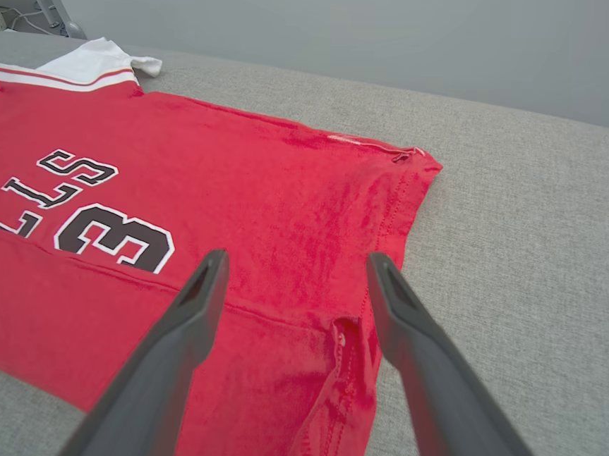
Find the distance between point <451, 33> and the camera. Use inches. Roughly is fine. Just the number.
19

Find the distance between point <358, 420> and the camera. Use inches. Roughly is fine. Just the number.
7

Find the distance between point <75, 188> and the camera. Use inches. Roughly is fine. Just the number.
10

